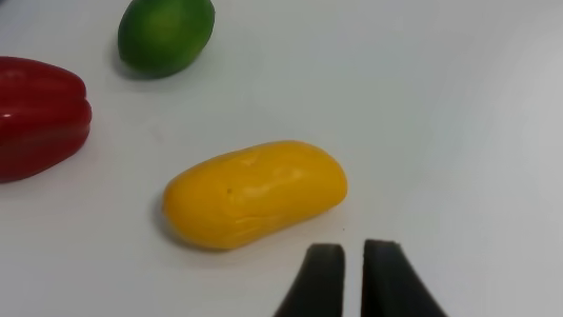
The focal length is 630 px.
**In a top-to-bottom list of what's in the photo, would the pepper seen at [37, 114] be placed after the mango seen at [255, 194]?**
No

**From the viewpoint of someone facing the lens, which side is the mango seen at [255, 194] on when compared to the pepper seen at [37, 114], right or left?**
Left

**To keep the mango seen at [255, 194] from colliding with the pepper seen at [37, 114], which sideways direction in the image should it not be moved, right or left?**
Left

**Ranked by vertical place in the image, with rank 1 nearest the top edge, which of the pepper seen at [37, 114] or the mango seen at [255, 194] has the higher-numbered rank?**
The mango

